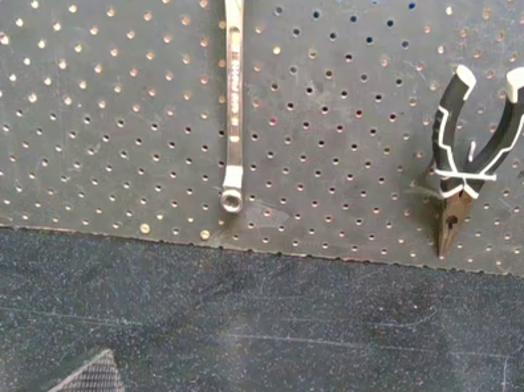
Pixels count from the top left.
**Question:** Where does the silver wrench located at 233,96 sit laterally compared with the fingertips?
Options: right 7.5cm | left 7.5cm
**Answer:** left 7.5cm

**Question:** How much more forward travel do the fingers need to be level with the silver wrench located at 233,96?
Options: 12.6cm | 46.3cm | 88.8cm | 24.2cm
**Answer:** 24.2cm

